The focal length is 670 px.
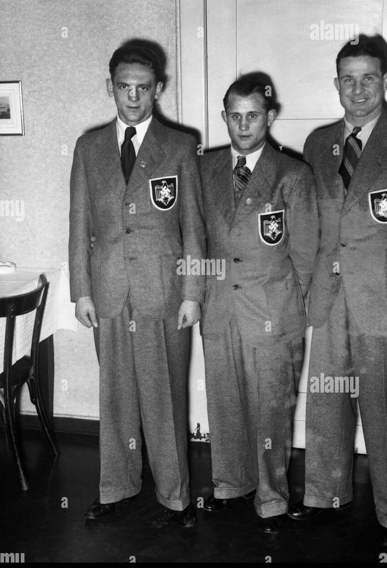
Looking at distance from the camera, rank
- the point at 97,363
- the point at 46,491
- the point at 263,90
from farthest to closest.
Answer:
the point at 97,363, the point at 46,491, the point at 263,90

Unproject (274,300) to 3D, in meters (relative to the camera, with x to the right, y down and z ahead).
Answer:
(0.32, 0.06, 2.62)

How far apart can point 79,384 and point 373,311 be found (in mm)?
1776

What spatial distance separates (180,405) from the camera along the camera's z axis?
2.79m

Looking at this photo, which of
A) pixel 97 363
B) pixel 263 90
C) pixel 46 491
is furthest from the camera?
pixel 97 363

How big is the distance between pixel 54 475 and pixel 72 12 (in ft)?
7.30

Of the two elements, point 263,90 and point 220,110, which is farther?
point 220,110

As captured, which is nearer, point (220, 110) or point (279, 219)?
point (279, 219)

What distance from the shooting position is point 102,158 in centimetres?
268

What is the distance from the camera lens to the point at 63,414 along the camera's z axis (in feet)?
12.1

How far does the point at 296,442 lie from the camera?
3463 millimetres

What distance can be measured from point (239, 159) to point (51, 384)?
5.42ft

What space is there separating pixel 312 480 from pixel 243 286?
870mm

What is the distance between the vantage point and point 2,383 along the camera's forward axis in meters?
3.09

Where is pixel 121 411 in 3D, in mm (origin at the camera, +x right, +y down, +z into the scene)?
(-299, 535, 2796)

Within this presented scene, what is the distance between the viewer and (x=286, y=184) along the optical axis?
2593 mm

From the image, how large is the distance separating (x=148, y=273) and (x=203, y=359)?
98 cm

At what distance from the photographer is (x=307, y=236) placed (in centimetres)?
261

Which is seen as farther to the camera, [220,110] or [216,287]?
[220,110]

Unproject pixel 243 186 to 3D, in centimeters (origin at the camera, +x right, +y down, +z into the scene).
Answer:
(20, -39, 265)

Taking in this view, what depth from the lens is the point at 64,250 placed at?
3.51 m

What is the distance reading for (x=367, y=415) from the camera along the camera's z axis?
2.63 m

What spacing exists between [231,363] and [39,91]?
1727 millimetres
